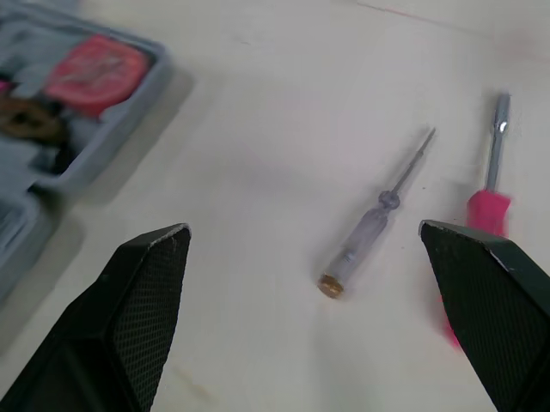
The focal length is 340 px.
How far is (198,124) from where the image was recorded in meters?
0.222

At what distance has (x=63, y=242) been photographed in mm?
182

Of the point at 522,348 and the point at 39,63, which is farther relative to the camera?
the point at 39,63

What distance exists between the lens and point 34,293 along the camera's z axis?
0.170 m

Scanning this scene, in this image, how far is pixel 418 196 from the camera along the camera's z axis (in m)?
0.199

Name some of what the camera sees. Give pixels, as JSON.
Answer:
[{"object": "clear screwdriver", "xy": [366, 232]}]

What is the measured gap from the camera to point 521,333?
0.201 feet

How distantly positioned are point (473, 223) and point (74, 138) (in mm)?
240

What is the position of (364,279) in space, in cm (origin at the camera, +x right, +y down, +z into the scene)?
(4.6, 3.8, 17.8)

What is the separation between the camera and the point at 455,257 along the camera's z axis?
83mm

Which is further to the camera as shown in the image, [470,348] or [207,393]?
[207,393]

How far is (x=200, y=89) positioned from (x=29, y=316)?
0.556 feet

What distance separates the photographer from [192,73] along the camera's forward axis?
242mm

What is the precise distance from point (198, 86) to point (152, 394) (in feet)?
0.693

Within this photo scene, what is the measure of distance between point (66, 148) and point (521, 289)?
0.234 meters

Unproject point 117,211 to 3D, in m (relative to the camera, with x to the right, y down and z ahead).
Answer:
(-0.093, 0.002, 0.192)

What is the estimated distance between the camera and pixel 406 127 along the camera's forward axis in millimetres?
221

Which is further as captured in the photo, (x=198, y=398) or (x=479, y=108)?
(x=479, y=108)
